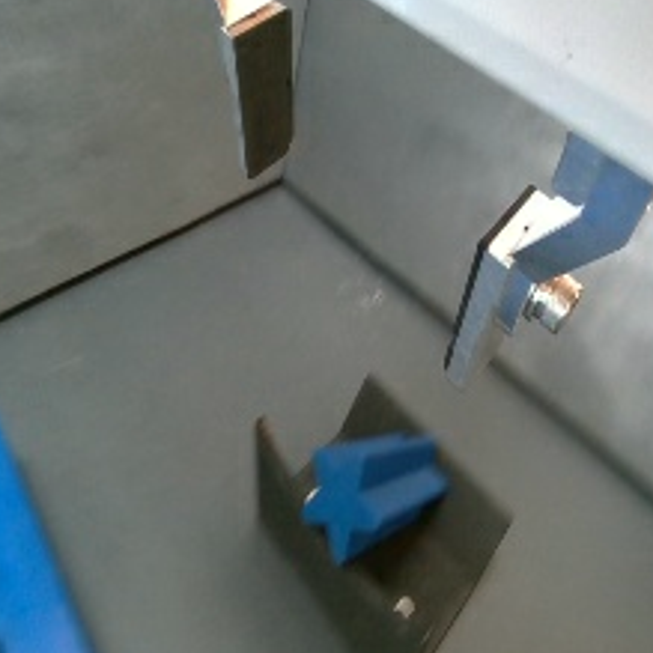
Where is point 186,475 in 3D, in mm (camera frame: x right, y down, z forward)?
(-97, 78, 321)

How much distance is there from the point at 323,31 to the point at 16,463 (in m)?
0.464

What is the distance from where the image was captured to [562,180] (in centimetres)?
9.5

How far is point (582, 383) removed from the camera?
14.61 inches

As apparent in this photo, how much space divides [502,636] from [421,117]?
0.361 metres

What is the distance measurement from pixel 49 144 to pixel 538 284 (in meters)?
0.441

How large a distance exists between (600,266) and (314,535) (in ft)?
0.955

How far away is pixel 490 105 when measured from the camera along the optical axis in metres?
0.446

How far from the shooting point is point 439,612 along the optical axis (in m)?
0.274

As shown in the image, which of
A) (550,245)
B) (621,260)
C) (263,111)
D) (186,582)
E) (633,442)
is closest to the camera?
(550,245)

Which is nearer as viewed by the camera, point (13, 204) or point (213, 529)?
point (213, 529)

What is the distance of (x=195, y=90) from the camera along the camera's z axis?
0.493 metres

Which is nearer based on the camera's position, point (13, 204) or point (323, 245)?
point (13, 204)

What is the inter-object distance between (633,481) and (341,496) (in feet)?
0.834

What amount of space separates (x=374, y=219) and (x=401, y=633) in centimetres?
33.1

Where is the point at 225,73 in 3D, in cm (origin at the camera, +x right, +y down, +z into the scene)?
(-11.1, -20.9, 51.4)

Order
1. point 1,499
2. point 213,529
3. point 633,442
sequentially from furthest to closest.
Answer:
1. point 633,442
2. point 213,529
3. point 1,499

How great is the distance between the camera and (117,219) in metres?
0.441

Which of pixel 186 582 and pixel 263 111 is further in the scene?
pixel 186 582

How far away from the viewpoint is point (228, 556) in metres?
0.291

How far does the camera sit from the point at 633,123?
0.063 metres

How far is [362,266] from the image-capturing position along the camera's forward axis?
47.9cm

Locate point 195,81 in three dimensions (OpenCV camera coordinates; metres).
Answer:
(-0.139, -0.194, 0.493)
